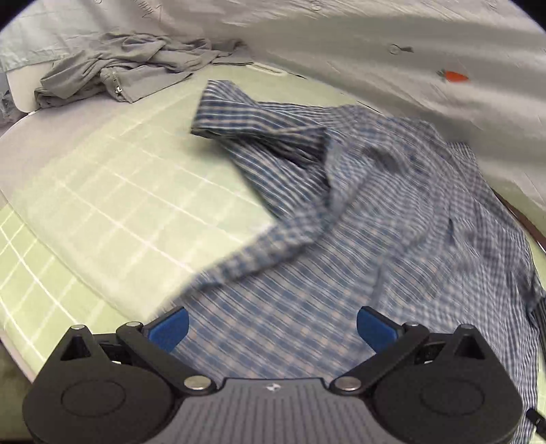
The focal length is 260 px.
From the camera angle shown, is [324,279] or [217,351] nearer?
[217,351]

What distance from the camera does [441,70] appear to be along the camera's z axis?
0.344 meters

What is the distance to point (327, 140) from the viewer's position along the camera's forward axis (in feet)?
0.888

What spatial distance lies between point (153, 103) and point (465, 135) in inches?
24.56

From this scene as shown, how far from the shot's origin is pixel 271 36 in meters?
0.423

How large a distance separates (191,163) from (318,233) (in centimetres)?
15.5

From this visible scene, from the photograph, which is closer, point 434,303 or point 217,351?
point 217,351

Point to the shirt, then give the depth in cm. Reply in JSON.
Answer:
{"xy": [392, 239], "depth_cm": 25.4}

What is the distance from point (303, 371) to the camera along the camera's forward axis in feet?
0.556

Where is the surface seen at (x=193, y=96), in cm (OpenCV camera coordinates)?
(-12.7, -24.4, 34.1)

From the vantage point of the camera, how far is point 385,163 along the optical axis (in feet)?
1.067

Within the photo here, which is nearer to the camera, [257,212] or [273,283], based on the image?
[273,283]

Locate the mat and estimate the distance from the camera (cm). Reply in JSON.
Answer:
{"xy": [102, 205], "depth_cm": 20.6}

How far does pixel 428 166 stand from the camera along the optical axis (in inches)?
12.99

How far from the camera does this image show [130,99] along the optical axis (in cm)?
30.8

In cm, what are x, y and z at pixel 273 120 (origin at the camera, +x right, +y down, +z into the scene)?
(0.0, -14.4, 25.8)

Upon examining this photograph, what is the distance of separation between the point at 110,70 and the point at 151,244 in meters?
0.351

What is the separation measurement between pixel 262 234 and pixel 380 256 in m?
0.119

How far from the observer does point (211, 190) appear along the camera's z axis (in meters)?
0.243
